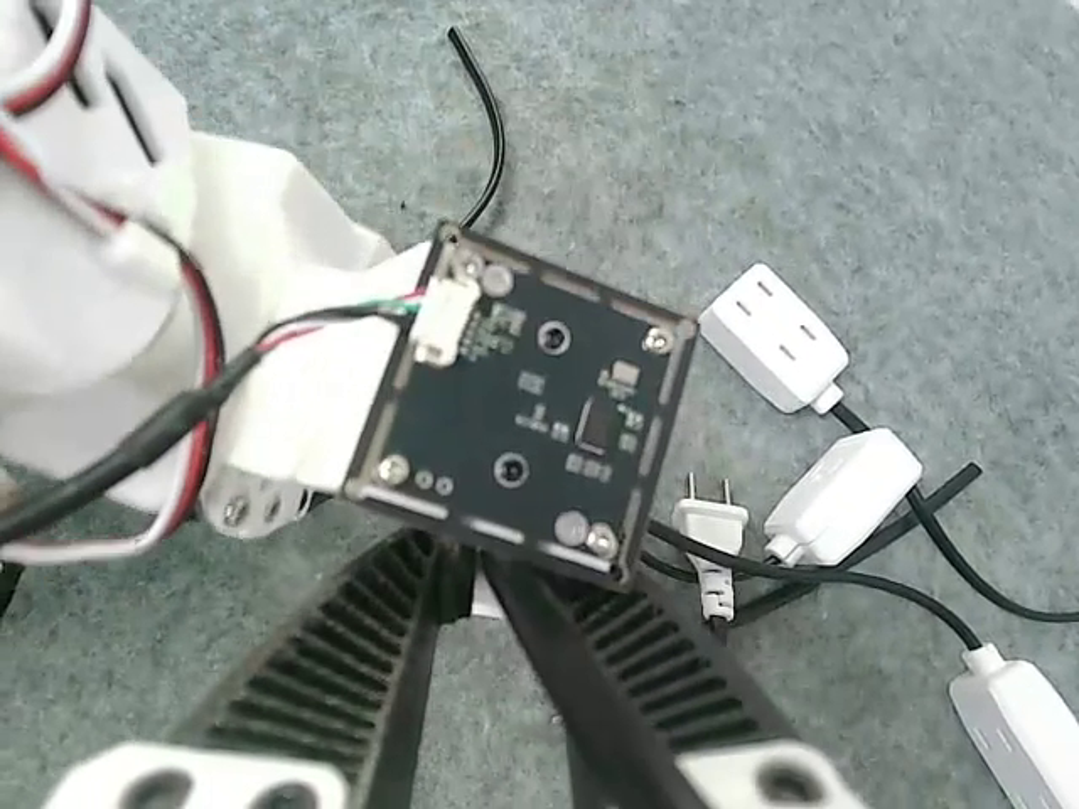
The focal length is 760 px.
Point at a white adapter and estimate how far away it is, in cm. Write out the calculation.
Position in the image: (821, 521)
Endpoints: (782, 562), (898, 440)
Size in pixels = sqrt((898 - 782)^2 + (562 - 440)^2) = 168 px
Physical size: about 5.6 cm
Depth = focal length * physical size / size in pixels = 760 * 5.6 / 168 = 25.3 cm
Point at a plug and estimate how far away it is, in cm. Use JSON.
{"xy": [1020, 723], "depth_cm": 23.5}
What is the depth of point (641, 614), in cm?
9.9
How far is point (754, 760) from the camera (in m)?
0.08
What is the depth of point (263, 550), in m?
0.23
